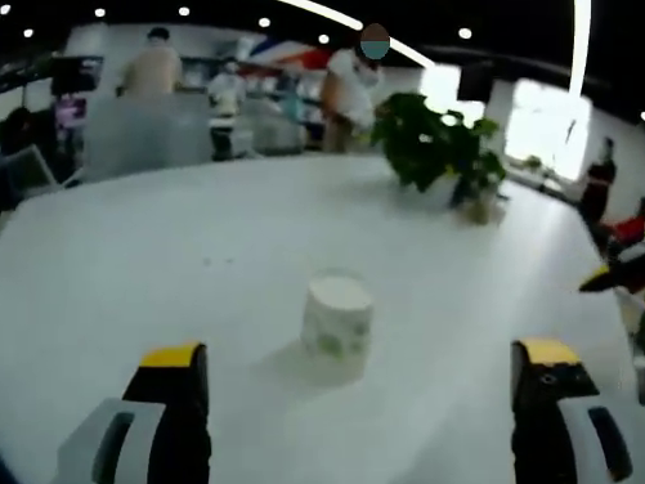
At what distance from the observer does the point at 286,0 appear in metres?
2.600

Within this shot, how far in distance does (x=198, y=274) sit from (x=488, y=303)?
0.401m

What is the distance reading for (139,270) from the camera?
31.3 cm

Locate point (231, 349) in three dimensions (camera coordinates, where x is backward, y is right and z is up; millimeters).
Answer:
(-237, -89, -102)

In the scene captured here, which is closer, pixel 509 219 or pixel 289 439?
pixel 289 439

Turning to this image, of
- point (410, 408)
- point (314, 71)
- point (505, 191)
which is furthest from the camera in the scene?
point (314, 71)

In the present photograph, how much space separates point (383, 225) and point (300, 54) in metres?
5.598

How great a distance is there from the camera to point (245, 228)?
46.4cm

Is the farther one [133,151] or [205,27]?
[205,27]

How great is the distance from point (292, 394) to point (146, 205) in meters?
0.511

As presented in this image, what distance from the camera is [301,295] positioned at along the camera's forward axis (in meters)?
0.325

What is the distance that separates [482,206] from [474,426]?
59.2 centimetres

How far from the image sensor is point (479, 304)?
0.332 m

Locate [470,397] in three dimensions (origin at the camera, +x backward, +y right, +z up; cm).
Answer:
(-20.0, 13.3, -14.9)

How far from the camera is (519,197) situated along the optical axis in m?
1.097

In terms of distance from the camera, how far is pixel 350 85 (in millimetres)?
1327

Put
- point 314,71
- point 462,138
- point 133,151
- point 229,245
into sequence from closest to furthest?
point 229,245 → point 462,138 → point 133,151 → point 314,71

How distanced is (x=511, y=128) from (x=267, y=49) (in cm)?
480.9

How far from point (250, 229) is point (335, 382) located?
0.314 metres

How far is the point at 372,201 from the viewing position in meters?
0.690

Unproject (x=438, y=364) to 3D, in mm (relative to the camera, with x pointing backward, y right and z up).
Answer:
(-240, 114, -126)

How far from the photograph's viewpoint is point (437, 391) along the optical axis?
20.9 centimetres

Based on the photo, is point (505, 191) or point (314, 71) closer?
point (505, 191)
